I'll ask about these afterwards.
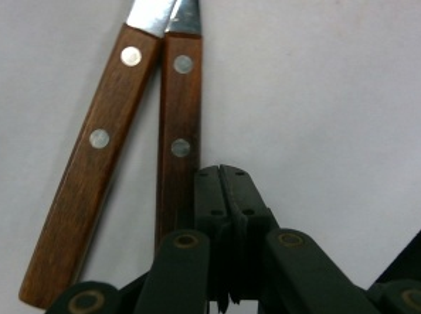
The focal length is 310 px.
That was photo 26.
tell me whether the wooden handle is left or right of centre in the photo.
left
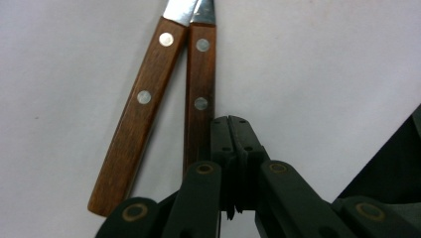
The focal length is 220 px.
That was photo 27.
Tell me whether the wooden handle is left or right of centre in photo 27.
left
